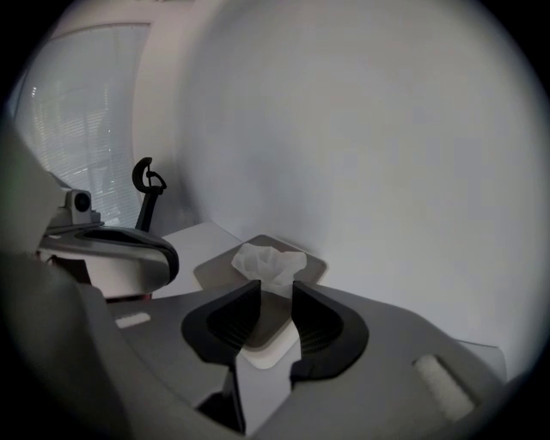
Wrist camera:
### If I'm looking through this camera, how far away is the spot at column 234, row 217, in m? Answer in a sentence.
The spot at column 234, row 217 appears at a camera distance of 0.326 meters.

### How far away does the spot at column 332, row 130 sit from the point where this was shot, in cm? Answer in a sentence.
In this image, the depth of the spot at column 332, row 130 is roughly 11.8 centimeters.

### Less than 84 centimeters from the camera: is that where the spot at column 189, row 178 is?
yes

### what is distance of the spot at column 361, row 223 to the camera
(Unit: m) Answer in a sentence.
The distance between the lens and the spot at column 361, row 223 is 0.130 meters.

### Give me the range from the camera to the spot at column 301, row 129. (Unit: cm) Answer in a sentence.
The spot at column 301, row 129 lies at roughly 14.0 centimeters from the camera.

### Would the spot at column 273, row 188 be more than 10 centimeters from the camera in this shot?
yes

